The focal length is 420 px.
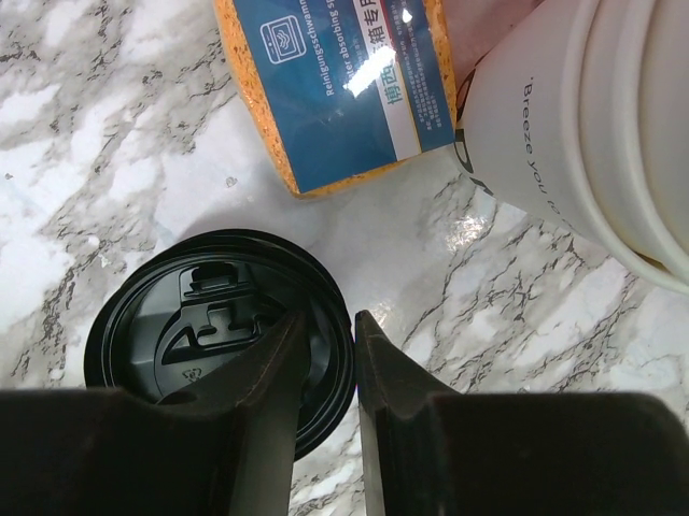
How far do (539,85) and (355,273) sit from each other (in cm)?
12.0

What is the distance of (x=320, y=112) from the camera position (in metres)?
0.146

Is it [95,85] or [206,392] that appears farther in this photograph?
[95,85]

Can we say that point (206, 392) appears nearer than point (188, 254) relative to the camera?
Yes

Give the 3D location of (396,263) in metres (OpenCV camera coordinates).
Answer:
(0.023, 0.000, 0.197)

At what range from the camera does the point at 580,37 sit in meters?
0.075

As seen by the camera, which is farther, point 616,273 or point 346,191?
point 616,273

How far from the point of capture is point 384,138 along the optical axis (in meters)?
0.151

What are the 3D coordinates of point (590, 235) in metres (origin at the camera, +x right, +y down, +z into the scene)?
(0.056, -0.006, 0.096)

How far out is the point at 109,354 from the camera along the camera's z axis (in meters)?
0.143

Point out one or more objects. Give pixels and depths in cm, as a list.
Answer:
- takeout coffee (194, 332): 15.0 cm

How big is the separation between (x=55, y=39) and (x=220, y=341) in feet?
0.437

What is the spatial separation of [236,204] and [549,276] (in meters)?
0.153

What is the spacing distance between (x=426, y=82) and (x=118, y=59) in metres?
0.121

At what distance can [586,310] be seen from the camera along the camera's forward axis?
0.701 feet

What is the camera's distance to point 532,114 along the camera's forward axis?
96 mm

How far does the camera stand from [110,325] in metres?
0.140

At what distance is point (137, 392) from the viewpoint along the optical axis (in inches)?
6.07
